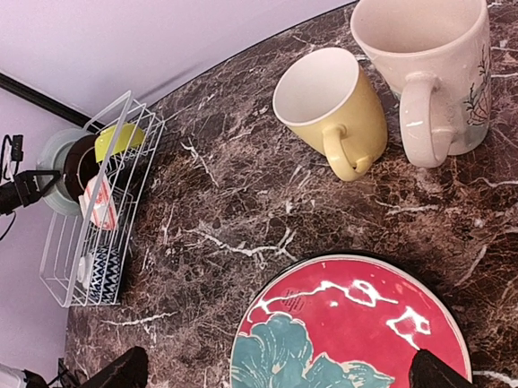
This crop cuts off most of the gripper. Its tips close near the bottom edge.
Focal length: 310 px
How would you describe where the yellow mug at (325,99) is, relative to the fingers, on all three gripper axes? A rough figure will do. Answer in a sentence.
For the tool tip to get to the yellow mug at (325,99), move it 0.04 m right, 0.07 m up and 0.22 m forward.
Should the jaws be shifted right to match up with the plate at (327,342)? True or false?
true
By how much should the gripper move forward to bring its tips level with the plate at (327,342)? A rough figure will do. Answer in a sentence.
The plate at (327,342) lies ahead of the gripper tips, along the gripper axis, by 0.11 m.
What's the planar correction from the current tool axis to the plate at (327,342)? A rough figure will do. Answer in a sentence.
The sideways and vertical offset from the gripper's axis to the plate at (327,342) is 0.04 m right and 0.12 m down.
